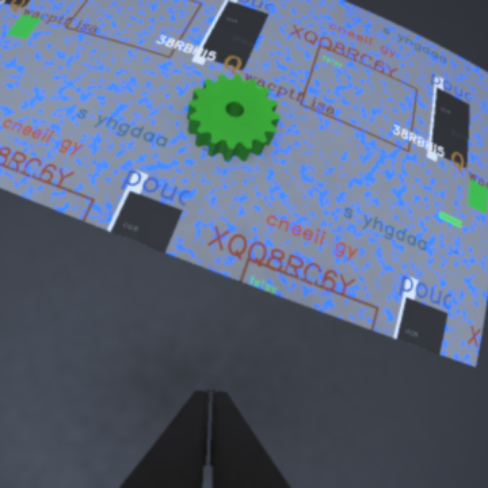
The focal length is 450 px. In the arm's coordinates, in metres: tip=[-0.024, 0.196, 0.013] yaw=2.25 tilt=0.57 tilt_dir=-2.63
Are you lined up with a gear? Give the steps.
Gear: pixel (225, 128)
Where the gripper would land: (189, 397)
Gap right in the image ≈ 0.011 m
Gap up in the image ≈ 0.149 m
Image right, in the arm's axes = (cos(yaw), sin(yaw)) = (cos(2.25), sin(2.25)) = (-0.628, 0.778)
Image up, in the arm's axes = (-sin(yaw), cos(yaw)) = (-0.778, -0.628)
Move = gap right * image right + gap up * image up = 0.011 * (-0.628, 0.778) + 0.149 * (-0.778, -0.628) = (-0.123, -0.085) m
New position = tip + move = (-0.024, 0.196) + (-0.123, -0.085) = (-0.147, 0.111) m
Distance to move = sqrt((-0.123)^2 + (-0.085)^2) = 0.150 m
Lined up (within 0.02 m)? 0.150 >= 0.02, so no
